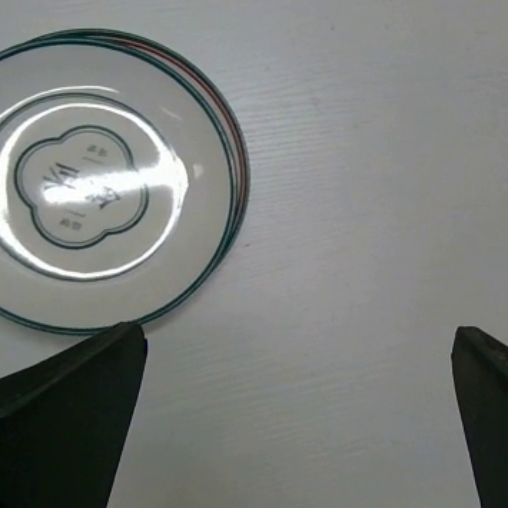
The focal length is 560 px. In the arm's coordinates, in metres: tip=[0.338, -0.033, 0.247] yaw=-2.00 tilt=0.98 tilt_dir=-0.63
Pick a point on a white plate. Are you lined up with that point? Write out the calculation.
White plate: at (83, 176)
Spot straight below the gripper: (212, 323)
Error right in the picture: about -0.081 m
Error up in the picture: about 0.090 m
Picture right, in the arm's axes = (cos(yaw), sin(yaw)) = (cos(-2.00), sin(-2.00)) = (-0.416, -0.909)
Picture up, in the arm's axes = (-sin(yaw), cos(yaw)) = (0.909, -0.416)
Move = error right * picture right + error up * picture up = -0.081 * (-0.416, -0.909) + 0.090 * (0.909, -0.416) = (0.116, 0.036) m
New position = tip + move = (0.338, -0.033) + (0.116, 0.036) = (0.454, 0.003) m
Distance to move = sqrt(0.116^2 + 0.036^2) = 0.121 m
Lined up (within 0.02 m)? 0.121 >= 0.02, so no
